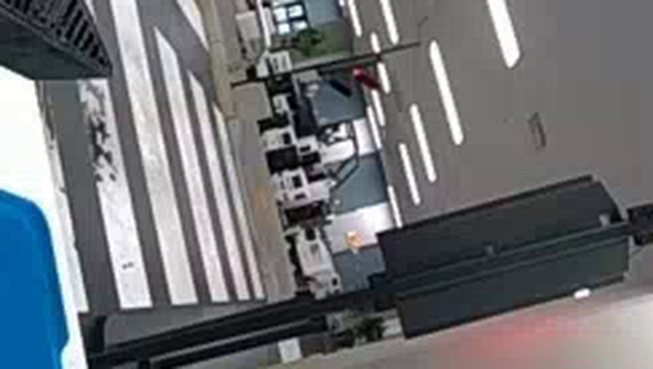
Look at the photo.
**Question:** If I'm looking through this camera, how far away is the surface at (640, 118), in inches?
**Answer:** around 123.0 inches

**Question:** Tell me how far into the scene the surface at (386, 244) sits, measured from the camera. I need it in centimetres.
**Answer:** around 178.7 centimetres

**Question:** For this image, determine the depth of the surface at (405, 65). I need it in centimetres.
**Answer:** around 756.4 centimetres

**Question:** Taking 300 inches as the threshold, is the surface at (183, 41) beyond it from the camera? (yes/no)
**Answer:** no

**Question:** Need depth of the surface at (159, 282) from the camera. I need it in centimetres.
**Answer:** around 322.9 centimetres

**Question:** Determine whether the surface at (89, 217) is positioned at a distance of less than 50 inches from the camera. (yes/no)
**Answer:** no

